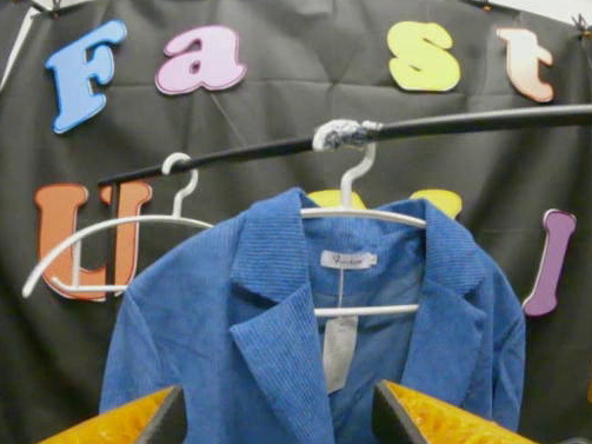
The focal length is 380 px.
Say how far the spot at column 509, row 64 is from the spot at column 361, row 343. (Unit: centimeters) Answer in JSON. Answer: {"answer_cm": 92.3}
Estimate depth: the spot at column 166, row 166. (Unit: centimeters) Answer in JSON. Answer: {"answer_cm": 42.8}
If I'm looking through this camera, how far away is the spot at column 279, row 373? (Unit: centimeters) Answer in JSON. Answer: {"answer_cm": 24.7}
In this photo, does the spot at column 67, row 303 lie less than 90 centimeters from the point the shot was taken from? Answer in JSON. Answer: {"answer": true}
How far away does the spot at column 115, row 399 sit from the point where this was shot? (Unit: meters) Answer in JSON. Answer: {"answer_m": 0.248}
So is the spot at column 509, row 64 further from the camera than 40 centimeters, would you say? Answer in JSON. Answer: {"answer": true}
